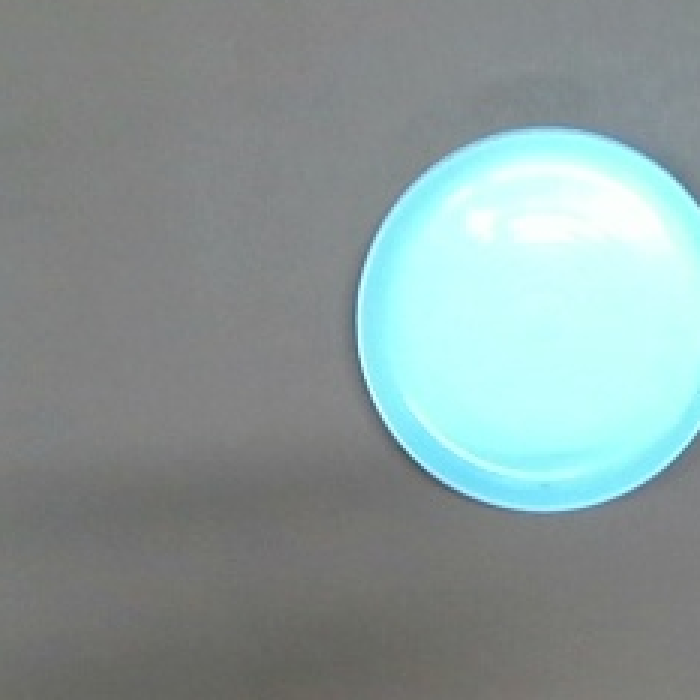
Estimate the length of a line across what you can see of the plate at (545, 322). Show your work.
Real size ≈ 19.0 cm
Opposite edges: (545, 127), (545, 512)
Size in pixels = 512 - 127 = 385 px
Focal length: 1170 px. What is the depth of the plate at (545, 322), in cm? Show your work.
Distance from the camera = focal length * real size / size in pixels = 1170 * 19.0 / 385 = 57.7 cm
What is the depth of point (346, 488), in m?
0.60
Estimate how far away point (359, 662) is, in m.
0.62
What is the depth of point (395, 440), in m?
0.60
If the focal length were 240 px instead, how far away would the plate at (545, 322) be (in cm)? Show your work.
Distance from the camera = focal length * real size / size in pixels = 240 * 19.0 / 385 = 11.8 cm
